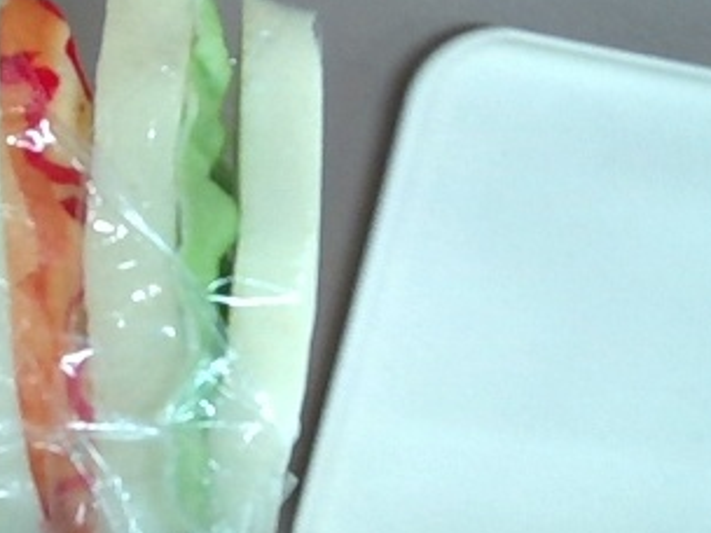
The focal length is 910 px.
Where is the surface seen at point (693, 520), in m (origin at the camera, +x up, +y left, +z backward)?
(-0.122, -0.160, -0.470)

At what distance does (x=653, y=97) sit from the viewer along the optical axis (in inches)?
14.74

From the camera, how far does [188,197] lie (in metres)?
0.105

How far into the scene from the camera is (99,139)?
104 millimetres

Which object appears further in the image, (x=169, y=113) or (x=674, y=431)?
(x=674, y=431)

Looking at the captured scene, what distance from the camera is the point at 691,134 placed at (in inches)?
15.15

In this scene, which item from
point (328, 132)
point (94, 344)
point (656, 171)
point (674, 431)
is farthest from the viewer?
point (674, 431)

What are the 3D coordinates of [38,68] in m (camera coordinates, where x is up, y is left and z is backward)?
(0.025, 0.040, -0.110)

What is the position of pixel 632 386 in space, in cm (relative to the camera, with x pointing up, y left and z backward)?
(-5.3, -12.2, -43.0)

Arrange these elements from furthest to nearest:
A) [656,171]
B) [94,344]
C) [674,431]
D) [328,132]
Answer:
1. [674,431]
2. [656,171]
3. [328,132]
4. [94,344]

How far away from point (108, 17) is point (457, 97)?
0.256 metres

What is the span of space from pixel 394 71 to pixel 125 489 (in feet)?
0.898

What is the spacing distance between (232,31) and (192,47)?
22.9cm

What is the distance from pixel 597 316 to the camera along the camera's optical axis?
41.0cm

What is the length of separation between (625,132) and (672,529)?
0.683ft

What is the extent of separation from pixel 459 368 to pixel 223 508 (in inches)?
11.99

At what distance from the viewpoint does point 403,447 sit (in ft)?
1.364

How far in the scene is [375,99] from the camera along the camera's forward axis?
0.355 meters

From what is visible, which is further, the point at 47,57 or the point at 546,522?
the point at 546,522

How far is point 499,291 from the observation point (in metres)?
0.393

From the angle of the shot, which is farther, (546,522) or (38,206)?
(546,522)

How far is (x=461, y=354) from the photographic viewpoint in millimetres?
402

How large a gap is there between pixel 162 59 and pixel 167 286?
2.8 centimetres
